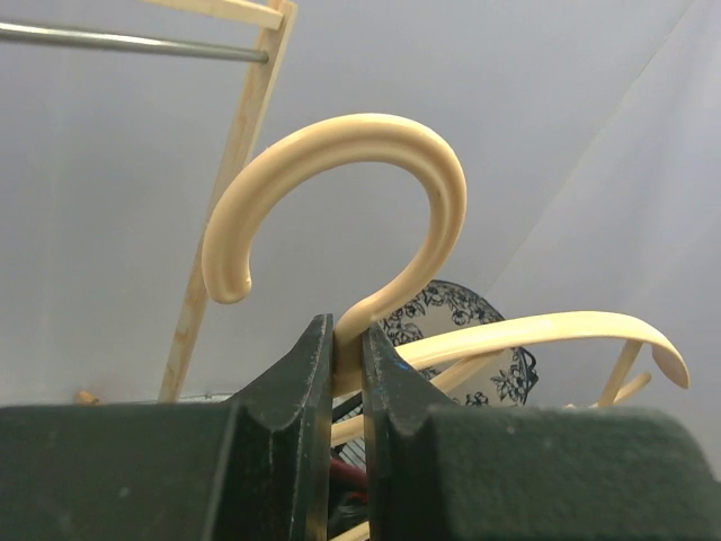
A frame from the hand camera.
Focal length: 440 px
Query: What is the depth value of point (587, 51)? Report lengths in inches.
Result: 26.5 inches
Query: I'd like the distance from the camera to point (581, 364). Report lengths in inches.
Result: 32.0 inches
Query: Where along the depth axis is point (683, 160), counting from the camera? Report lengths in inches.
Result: 27.0 inches
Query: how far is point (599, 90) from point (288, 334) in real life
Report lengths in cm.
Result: 67.3 centimetres
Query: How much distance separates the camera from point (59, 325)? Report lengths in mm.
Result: 570 millimetres
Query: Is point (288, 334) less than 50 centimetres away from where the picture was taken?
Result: Nope
